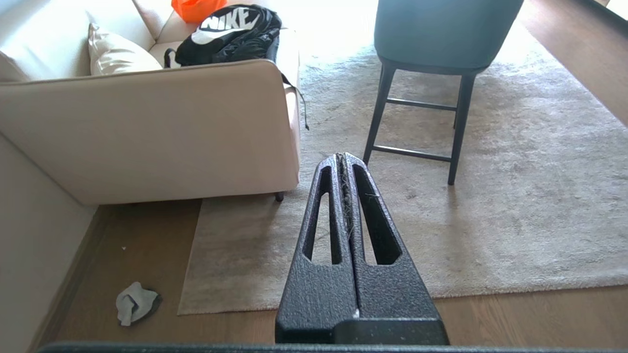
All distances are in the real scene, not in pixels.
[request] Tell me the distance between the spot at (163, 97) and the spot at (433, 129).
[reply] 121.1 cm
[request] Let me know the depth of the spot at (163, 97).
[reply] 84.7 cm
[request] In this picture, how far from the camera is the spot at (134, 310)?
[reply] 104.7 cm
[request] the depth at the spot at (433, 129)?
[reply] 154.4 cm
